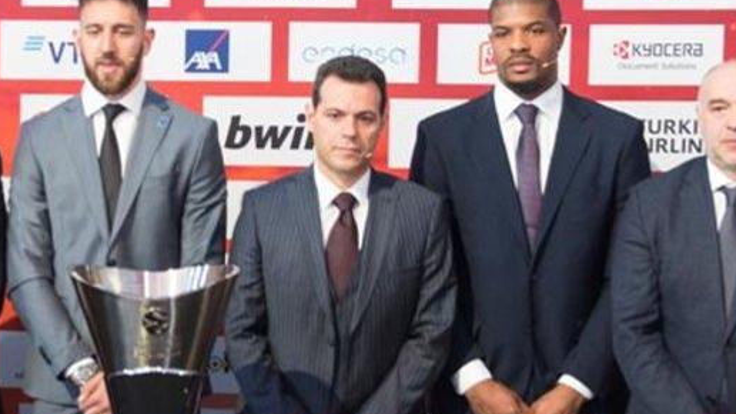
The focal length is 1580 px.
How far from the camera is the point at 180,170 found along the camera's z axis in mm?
3817

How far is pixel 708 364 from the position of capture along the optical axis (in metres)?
3.59

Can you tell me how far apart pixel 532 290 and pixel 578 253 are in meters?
0.14

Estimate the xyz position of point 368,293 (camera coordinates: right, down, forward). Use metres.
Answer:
(0.00, 0.20, 3.61)

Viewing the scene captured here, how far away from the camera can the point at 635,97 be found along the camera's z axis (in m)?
4.48

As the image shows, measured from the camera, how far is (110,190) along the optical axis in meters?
3.80

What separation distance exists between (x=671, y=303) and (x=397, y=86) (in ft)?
3.87

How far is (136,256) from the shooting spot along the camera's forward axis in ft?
12.4

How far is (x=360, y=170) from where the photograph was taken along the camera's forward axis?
371 cm

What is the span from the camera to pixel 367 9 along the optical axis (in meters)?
4.48

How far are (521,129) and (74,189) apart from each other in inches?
43.0

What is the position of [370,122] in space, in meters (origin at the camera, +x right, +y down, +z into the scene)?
(0.00, -0.19, 3.68)

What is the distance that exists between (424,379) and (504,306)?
0.30 metres

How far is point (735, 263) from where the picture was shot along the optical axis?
3.62m

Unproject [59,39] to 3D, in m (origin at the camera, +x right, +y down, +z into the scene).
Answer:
(-0.88, -0.48, 4.51)

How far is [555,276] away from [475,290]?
0.63 feet

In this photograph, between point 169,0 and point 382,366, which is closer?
point 382,366

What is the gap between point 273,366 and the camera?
11.9 feet

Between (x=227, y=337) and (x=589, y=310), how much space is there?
88cm

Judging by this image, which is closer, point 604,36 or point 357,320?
point 357,320

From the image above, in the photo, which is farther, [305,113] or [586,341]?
[305,113]
